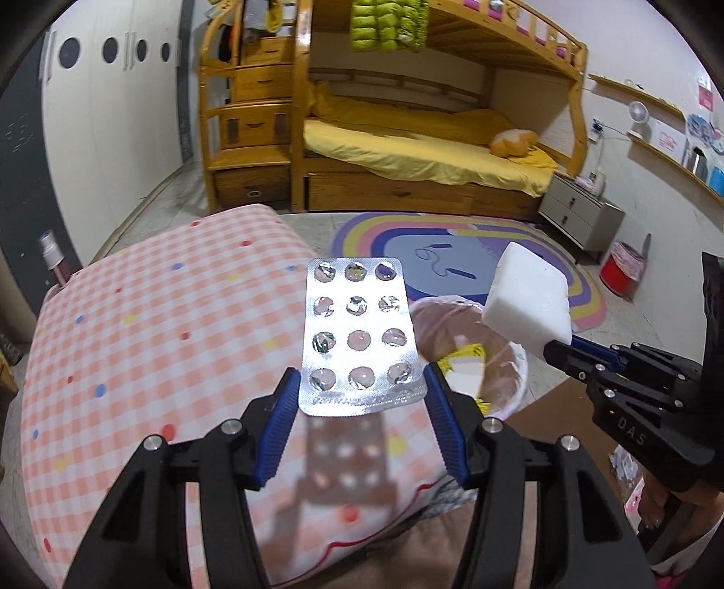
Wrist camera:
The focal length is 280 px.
distance camera point (507, 334)
Report lengths in centimetres.
Answer: It's about 17.6cm away.
Please tell me the depth of point (269, 446) as seen from the camera. Report lengths in centimetres.
Answer: The depth is 7.2cm.
Q: distance between point (460, 84) and point (330, 231)? Report lengths in centimetres.
Answer: Close to 237.1cm.
please estimate depth for point (450, 282)
Report lengths in centimetres.
Answer: It's roughly 102.4cm from the lens.
If I'm looking through this camera, how far away is point (193, 427)? Report lengths in centimetres.
Answer: I'd estimate 16.7cm.
Which is the more distant of point (460, 84) and point (330, 231)?
Answer: It's point (460, 84).
I need to know: is point (376, 92) over 400cm from the camera? Yes or no?
Answer: no
Between point (450, 282) and point (193, 427), how far is it? Report lengths in centimetres.
Answer: I get 99.2cm.
